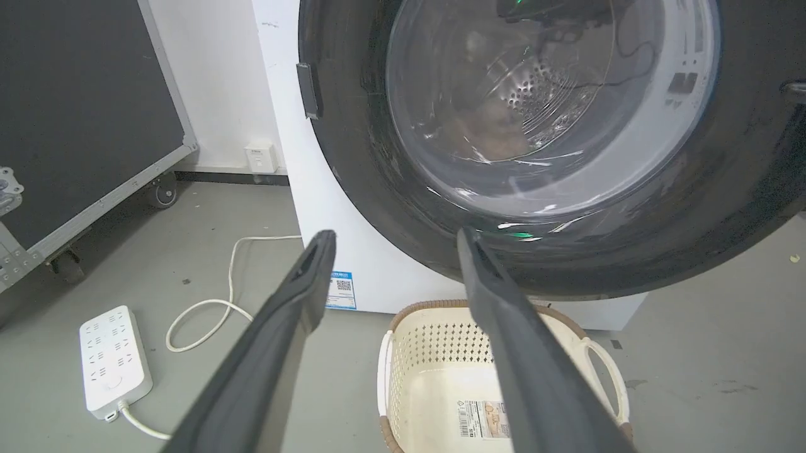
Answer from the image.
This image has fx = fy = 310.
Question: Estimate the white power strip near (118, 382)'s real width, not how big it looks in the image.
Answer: 11.0cm

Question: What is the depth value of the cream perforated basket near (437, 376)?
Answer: 54.5cm

